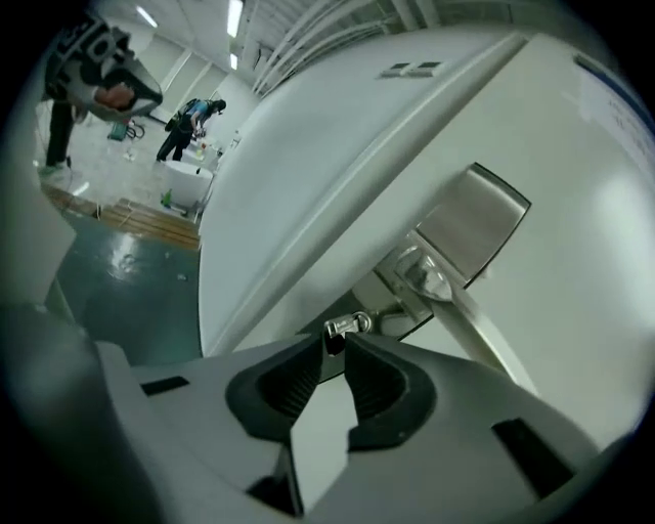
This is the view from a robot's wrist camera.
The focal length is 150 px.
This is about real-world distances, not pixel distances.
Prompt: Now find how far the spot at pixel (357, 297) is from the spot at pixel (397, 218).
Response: Approximately 100mm.

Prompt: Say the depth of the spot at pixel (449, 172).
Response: Approximately 136mm.

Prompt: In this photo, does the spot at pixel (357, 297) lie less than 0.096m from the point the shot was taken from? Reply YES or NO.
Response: NO.

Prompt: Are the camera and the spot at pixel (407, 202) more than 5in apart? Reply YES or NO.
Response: YES.

